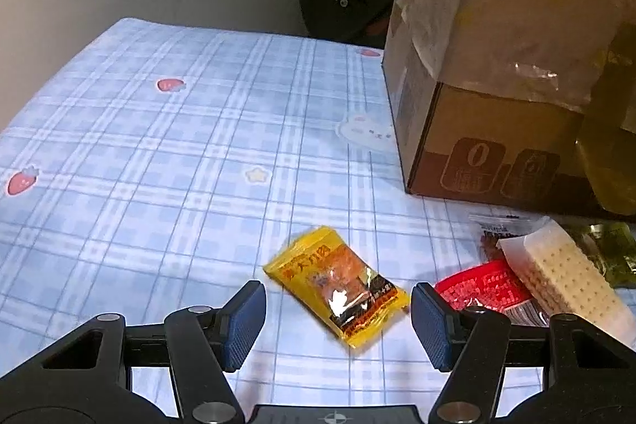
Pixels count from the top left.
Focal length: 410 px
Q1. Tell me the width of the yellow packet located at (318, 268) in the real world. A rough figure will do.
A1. Around 4 cm, I'd say.

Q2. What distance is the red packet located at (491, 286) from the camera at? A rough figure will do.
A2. 23 cm.

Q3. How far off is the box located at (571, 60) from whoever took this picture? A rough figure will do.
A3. The depth is 21 cm.

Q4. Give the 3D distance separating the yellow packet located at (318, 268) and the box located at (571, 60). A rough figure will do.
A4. They're about 19 cm apart.

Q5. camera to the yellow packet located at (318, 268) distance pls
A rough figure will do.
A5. About 22 cm from the camera.

